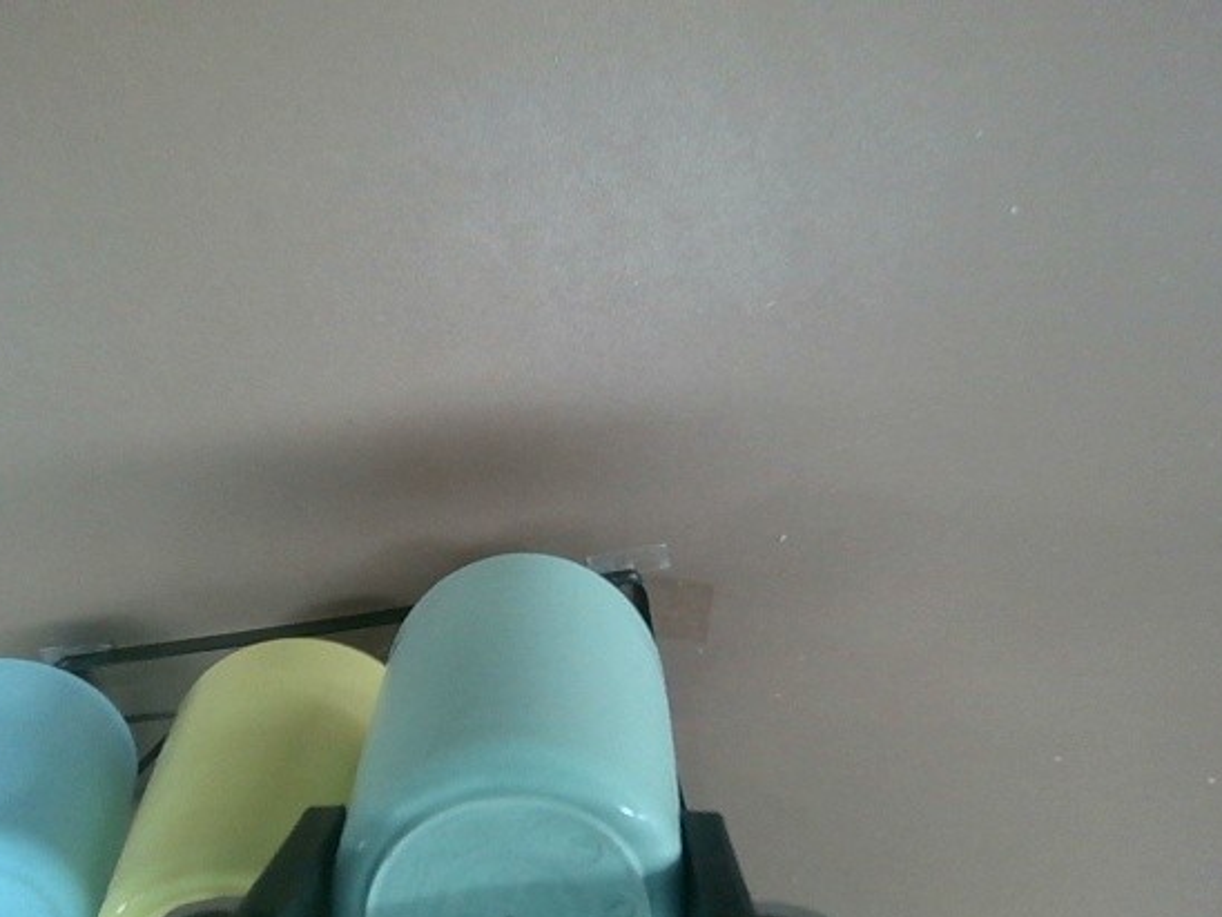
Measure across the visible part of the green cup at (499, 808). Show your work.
Real span ≈ 5.3 cm
Opposite edges: (348, 808), (679, 808)
Apparent span = 679 - 348 = 331 px
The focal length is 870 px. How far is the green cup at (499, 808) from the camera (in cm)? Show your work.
Depth = focal length * real span / apparent span = 870 * 5.3 / 331 = 13.9 cm
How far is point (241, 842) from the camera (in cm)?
18.6
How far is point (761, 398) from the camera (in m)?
0.308
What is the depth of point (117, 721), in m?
0.258
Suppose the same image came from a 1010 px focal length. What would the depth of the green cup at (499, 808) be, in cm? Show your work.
Depth = focal length * real span / apparent span = 1010 * 5.3 / 331 = 16.2 cm
